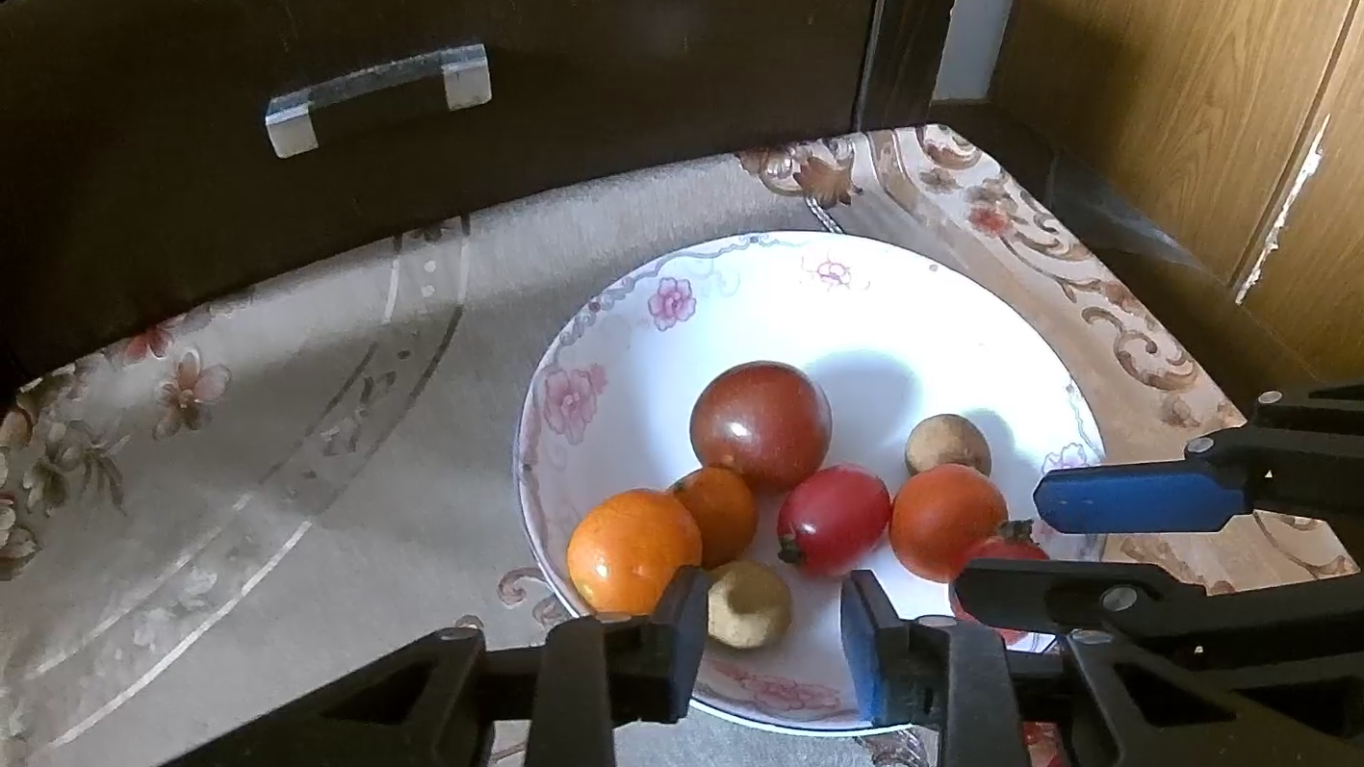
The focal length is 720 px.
the dark red tomato at pixel 836,512 grip opening ... 0.028 meters.
the dark red tomato at pixel 836,512 depth ... 0.198 meters.
the white floral plate distance from lens ... 0.266 meters.
